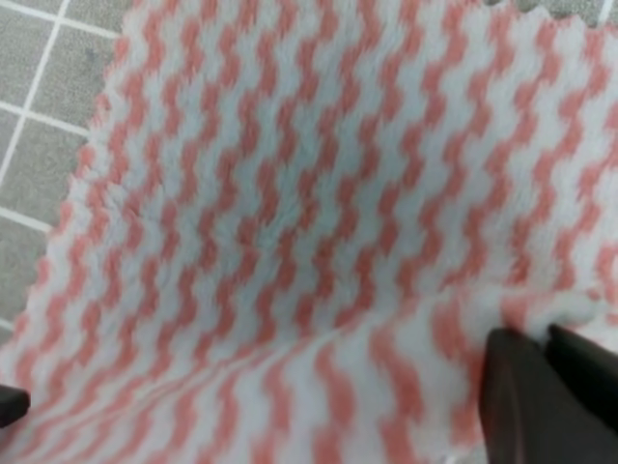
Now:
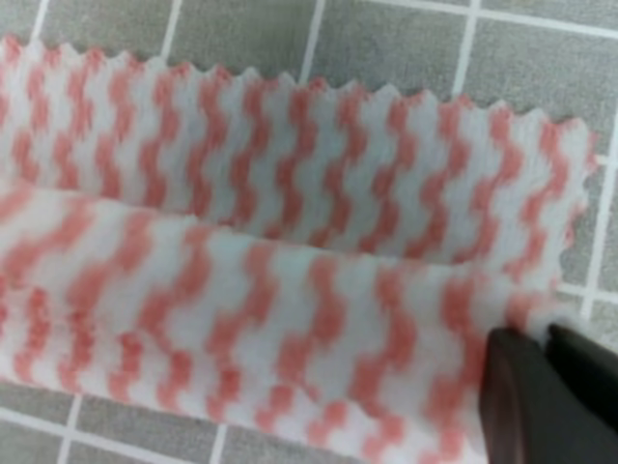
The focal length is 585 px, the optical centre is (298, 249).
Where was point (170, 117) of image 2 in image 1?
[331, 21]
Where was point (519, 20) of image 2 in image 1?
out of view
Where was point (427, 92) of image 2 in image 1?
[576, 15]
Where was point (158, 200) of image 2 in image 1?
[309, 99]
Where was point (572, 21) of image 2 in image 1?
out of view
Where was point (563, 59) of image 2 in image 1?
out of view
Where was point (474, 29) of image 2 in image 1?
out of view
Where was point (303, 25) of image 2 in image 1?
out of view
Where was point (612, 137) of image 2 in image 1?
out of view
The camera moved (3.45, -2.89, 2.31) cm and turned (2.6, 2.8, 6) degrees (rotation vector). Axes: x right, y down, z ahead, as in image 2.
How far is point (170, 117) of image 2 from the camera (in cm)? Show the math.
In image 1: (331, 21)
Lens distortion: small
Without the rotation = (331, 21) rotated by (-2.6, -2.8, -6) degrees = (280, 50)
Parallax in x = 280 - 170 = 110 px
Pixels from centre = 280 - 298 = -18 px
Depth = (focal length * move right - pixels from centre * move ahead) / parallax = (585 * 3.45 - (-18) * 2.31) / 110 = (2018.25 - (-41.58)) / 110 = 2059.83 / 110 = 18.7 cm
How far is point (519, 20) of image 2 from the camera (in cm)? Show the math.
In image 1: out of view, so can't triangulate
Estimated depth ≈ 17.7 cm
